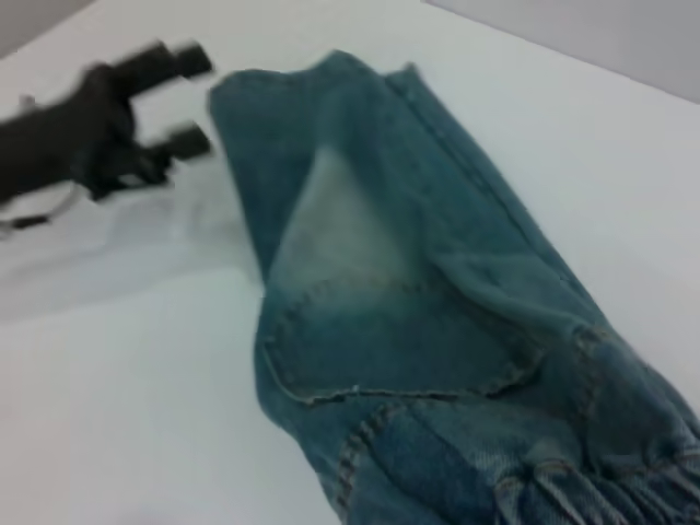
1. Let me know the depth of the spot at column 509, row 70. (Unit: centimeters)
54.8
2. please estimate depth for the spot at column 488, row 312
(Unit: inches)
15.3
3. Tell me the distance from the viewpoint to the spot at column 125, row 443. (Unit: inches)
16.9
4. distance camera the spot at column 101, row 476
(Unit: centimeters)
41.8
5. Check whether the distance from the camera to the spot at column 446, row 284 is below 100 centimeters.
Yes
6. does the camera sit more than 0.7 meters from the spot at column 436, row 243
No
